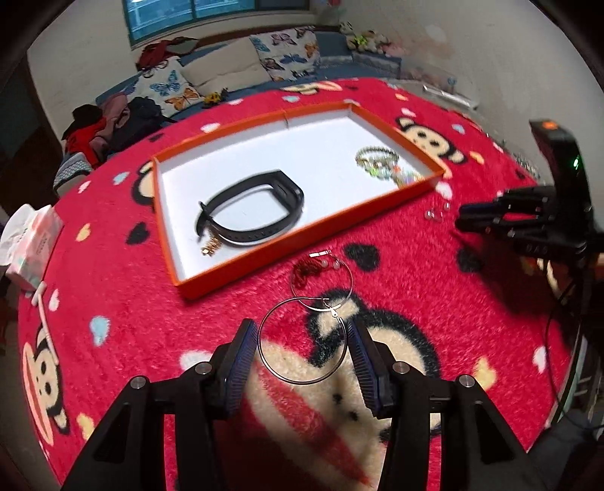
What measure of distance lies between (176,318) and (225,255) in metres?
0.067

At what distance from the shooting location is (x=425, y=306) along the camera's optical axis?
16.8cm

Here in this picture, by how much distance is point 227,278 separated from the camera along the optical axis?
16.7cm

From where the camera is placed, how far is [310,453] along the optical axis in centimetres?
11.6

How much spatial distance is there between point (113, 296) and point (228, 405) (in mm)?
187

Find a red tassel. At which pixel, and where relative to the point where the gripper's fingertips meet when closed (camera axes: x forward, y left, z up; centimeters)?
(305,269), offset (5.2, -0.3, 2.9)

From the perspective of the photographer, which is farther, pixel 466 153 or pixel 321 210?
pixel 466 153

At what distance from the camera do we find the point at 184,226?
0.202 metres

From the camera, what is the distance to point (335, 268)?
18.4 cm

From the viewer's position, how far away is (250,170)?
24.2 centimetres

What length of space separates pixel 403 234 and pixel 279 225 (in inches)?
4.63

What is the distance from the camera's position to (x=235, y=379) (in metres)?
0.081

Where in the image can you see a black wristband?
(253, 213)

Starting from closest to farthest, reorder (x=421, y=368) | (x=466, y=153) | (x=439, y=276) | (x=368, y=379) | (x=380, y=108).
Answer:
(x=368, y=379) < (x=421, y=368) < (x=439, y=276) < (x=466, y=153) < (x=380, y=108)

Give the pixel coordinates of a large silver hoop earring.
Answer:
(302, 342)

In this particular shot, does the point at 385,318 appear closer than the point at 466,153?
Yes

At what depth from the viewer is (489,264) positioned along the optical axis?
7.40 inches

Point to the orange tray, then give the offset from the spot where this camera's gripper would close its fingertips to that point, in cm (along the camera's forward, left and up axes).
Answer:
[302, 235], offset (4.2, 0.0, 5.5)

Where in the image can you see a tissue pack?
[26,241]

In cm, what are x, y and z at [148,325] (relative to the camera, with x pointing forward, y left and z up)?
(15.6, 12.7, -5.2)

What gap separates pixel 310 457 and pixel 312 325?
9.7 centimetres

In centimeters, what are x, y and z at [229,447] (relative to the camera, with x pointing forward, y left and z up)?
(11.6, 5.0, -12.6)
